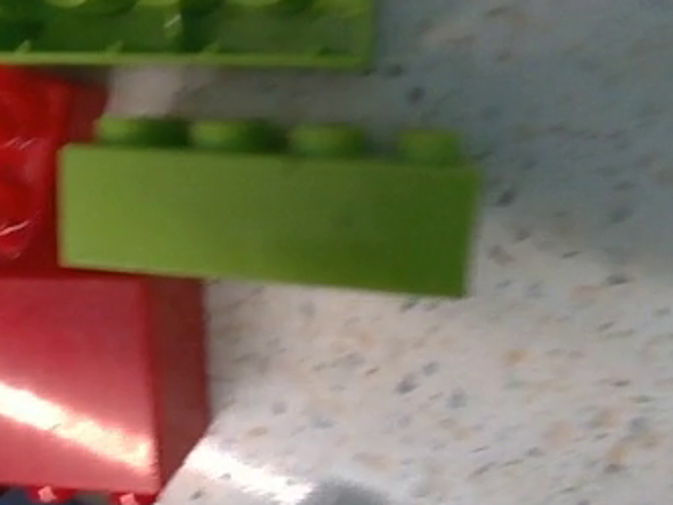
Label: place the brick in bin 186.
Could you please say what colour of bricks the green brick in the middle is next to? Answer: The green brick in the middle is next to red bricks.
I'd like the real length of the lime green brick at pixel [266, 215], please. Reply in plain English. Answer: From one end to the other, the lime green brick at pixel [266, 215] is roughly 6.3 cm.
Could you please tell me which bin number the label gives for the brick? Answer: Bin 186
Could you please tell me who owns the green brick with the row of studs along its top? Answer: I'm sorry, but the photo doesn't show who owns it.
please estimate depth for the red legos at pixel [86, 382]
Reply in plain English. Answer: The red legos at pixel [86, 382] has a depth from the camera of 13.3 cm.
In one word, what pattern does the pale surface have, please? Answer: Speckled
